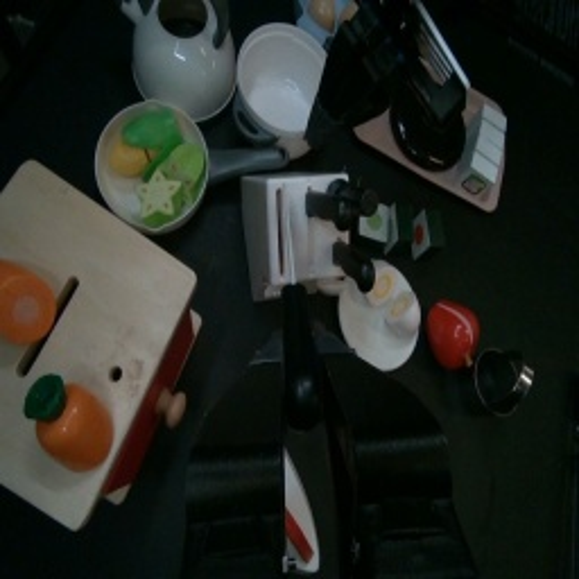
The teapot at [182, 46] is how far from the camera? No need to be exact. 14 in
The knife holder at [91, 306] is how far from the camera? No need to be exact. 10 in
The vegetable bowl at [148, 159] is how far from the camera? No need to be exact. 14 in
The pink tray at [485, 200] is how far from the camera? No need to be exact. 18 in
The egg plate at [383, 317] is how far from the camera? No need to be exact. 15 in
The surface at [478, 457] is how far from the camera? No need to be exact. 15 in
